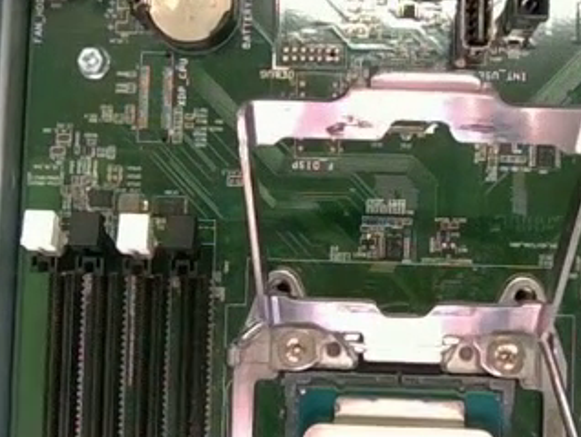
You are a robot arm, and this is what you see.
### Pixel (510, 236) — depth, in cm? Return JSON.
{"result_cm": 16.5}

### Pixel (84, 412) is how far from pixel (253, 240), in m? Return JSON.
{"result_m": 0.056}

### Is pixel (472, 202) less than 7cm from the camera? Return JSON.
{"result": false}

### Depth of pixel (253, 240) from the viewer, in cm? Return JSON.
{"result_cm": 16.5}

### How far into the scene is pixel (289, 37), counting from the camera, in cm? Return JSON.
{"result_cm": 17.1}

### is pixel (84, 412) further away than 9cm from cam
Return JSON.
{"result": true}

